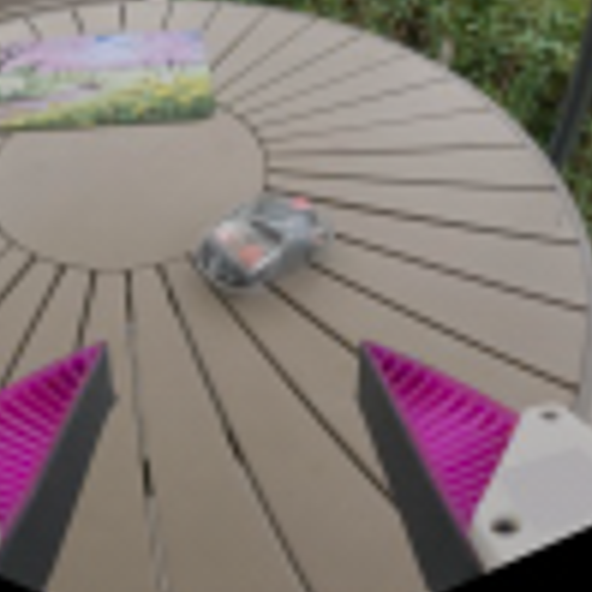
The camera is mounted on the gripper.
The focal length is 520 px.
Q1. Can you tell if pixel <122, 20> is closer to the camera than pixel <194, 427>?
A1. Nope

Q2. How far away from the viewer does pixel <571, 307> sit in inches? No need to be exact. Just the number.
A2. 15

Q3. From where this photo was taken, how far away is pixel <343, 445> in inches? No need to be exact. Just the number.
A3. 12

Q4. Quick one: depth of pixel <403, 56> in inches? No need to be exact. Just the number.
A4. 25

